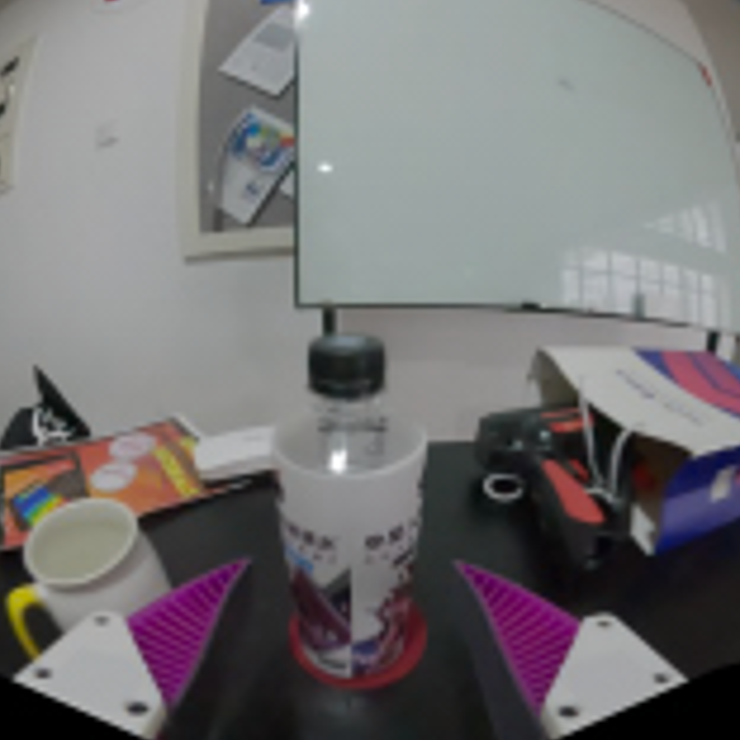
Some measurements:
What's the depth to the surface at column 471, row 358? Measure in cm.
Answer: Roughly 119.7 centimetres
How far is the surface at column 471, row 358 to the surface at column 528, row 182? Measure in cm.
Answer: Roughly 60.5 centimetres
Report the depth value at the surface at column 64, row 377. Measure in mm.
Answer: Roughly 1144 millimetres
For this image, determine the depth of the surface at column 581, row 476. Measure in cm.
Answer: Roughly 35.1 centimetres
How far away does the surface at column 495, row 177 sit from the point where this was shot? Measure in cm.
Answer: Roughly 68.1 centimetres
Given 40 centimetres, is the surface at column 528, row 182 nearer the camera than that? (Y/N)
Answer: N
